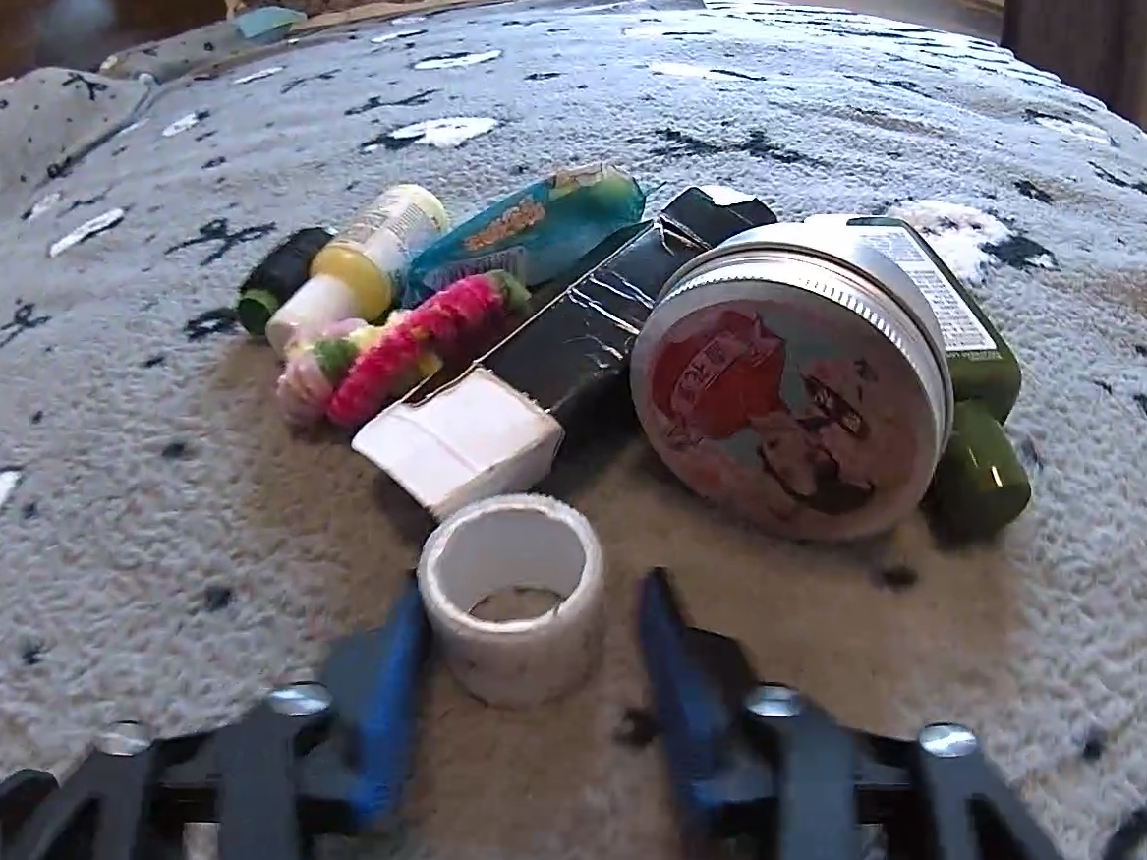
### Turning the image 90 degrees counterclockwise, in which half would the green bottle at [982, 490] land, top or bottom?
top

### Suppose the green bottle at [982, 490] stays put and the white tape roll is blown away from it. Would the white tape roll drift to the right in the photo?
no

